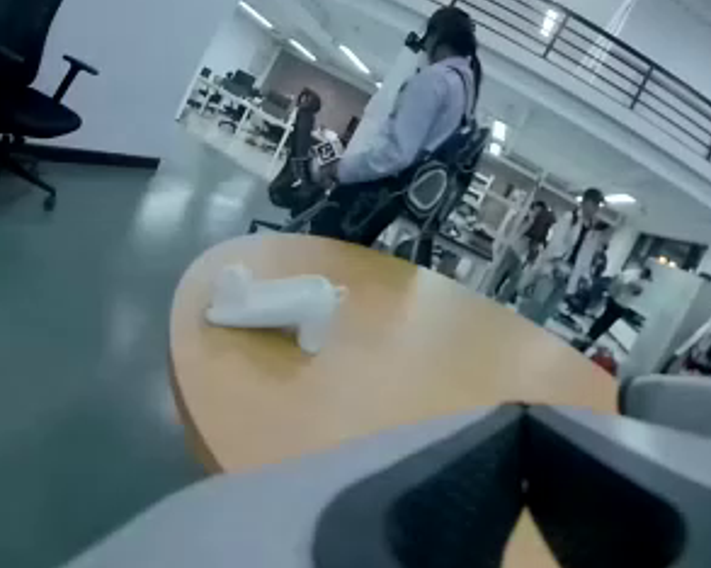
In this image, the spot at pixel 707,280 is behind the spot at pixel 416,185 by roughly two hundred four centimetres.
Relative to the camera, the spot at pixel 404,173 sits at a depth of one hundred twenty centimetres.
From the camera's viewpoint, the closer of the spot at pixel 280,336 and the spot at pixel 537,214 is the spot at pixel 280,336.
